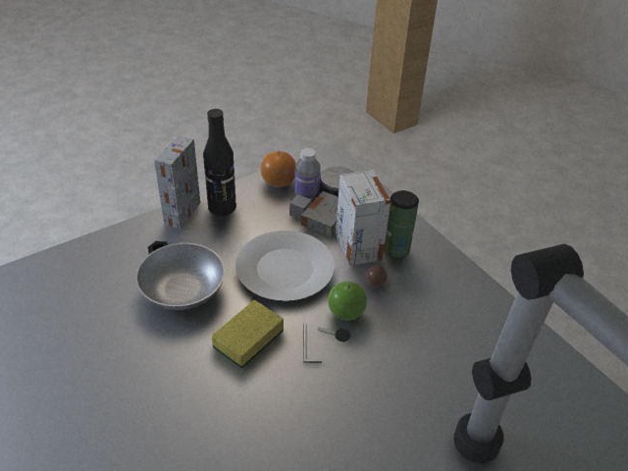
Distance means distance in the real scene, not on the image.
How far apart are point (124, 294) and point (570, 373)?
0.79 metres

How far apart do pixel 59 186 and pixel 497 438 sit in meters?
2.12

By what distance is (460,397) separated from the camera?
1.10m

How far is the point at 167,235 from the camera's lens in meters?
1.36

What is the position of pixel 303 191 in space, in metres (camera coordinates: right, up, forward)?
(-0.022, 0.093, 1.438)

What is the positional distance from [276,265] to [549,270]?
2.123 ft

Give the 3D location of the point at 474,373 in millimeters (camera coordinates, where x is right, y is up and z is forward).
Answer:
(219, -189, 936)

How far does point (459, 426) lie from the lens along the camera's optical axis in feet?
3.36

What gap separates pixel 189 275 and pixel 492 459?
0.62 m

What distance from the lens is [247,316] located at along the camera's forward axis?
1172 millimetres

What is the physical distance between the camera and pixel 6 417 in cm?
104.4

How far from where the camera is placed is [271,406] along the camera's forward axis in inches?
42.41

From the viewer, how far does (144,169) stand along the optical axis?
2.74 metres

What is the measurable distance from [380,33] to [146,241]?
1789 mm

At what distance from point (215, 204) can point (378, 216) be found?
0.35m

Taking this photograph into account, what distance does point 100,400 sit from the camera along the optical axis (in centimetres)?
107.3

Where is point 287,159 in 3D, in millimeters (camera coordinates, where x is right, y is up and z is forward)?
(-58, 162, 1449)

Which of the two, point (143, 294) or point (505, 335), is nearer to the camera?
point (505, 335)

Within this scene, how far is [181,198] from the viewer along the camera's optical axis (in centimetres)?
134.4
